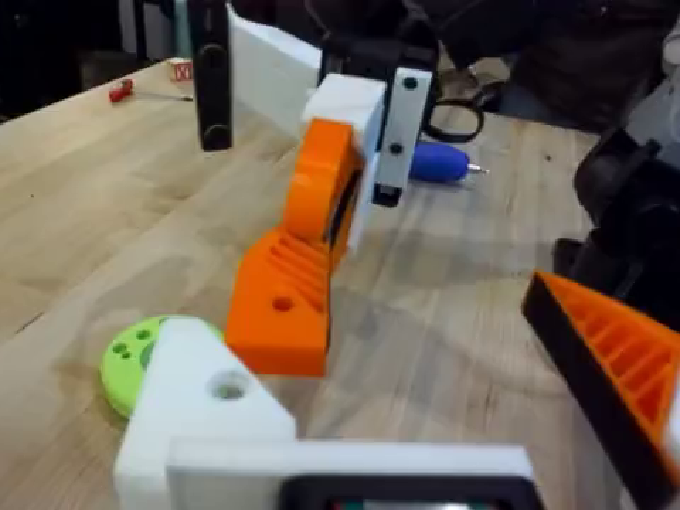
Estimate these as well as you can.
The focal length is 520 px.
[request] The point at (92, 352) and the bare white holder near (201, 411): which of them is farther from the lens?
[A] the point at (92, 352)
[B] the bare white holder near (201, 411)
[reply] A
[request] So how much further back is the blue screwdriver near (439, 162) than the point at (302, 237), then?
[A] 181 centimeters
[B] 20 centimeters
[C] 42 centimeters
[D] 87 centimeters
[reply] C
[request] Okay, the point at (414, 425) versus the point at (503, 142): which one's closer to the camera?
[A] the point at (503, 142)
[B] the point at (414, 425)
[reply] B
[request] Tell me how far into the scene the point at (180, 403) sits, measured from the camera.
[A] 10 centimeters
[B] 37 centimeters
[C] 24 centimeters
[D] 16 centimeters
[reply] A
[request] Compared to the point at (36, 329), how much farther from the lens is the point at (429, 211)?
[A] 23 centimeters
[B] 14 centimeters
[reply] A
